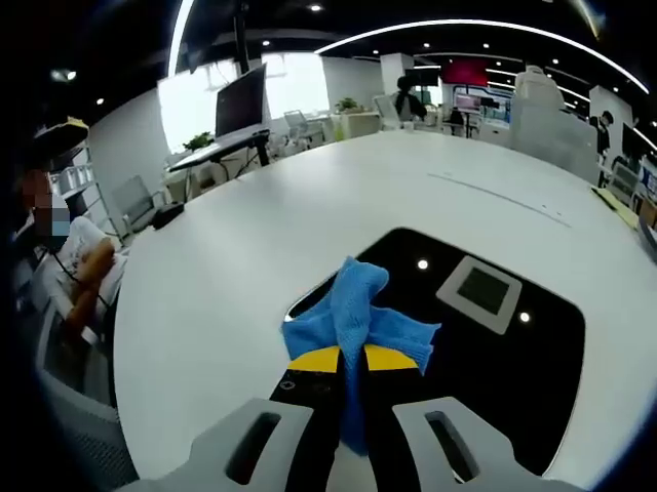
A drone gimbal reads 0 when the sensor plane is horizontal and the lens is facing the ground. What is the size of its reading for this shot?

54°

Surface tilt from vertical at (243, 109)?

15°

